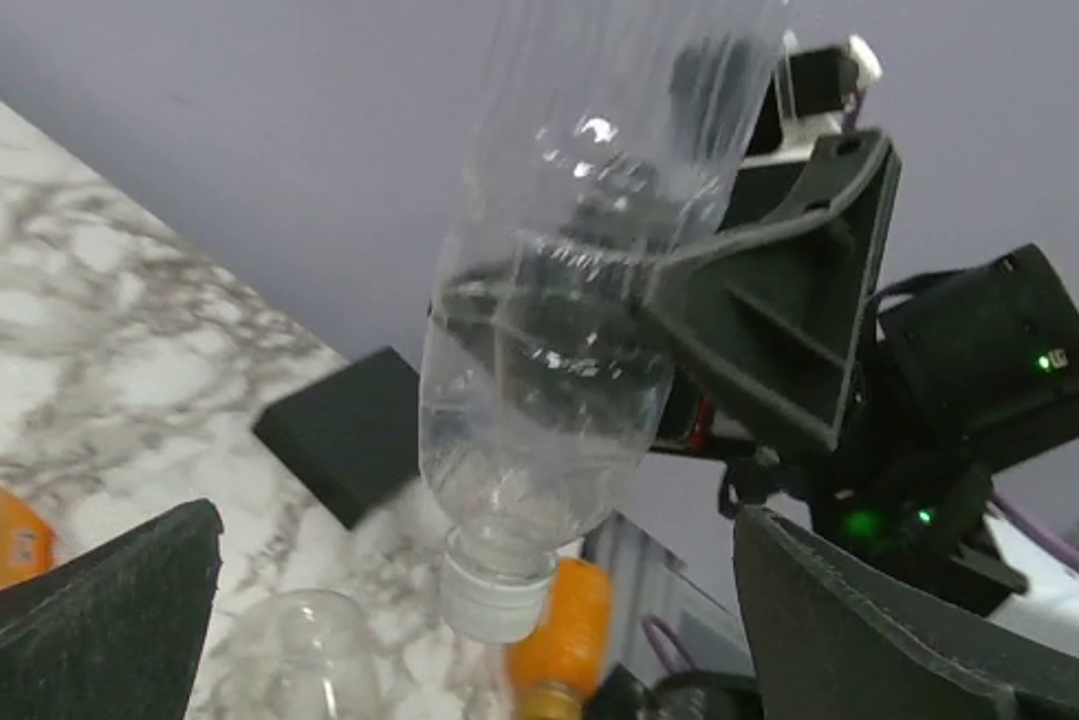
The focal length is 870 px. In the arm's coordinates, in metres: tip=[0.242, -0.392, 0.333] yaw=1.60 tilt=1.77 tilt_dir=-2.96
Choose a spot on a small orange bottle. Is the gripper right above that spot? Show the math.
Small orange bottle: at (558, 663)
Where the gripper would land: below the image
Gap right in the image ≈ 0.227 m
Gap up in the image ≈ 0.245 m
Image right, in the arm's axes = (cos(yaw), sin(yaw)) = (cos(1.60), sin(1.60)) = (-0.029, 1.000)
Image up, in the arm's axes = (-sin(yaw), cos(yaw)) = (-1.000, -0.029)
Move = gap right × image right + gap up × image up = 0.227 × (-0.029, 1.000) + 0.245 × (-1.000, -0.029) = (-0.252, 0.220) m
New position = tip + move = (0.242, -0.392) + (-0.252, 0.220) = (-0.010, -0.172) m
Distance to move = √((-0.252)² + 0.220²) = 0.335 m
Lined up (within 0.02 m)? 0.335 ≥ 0.02, so no
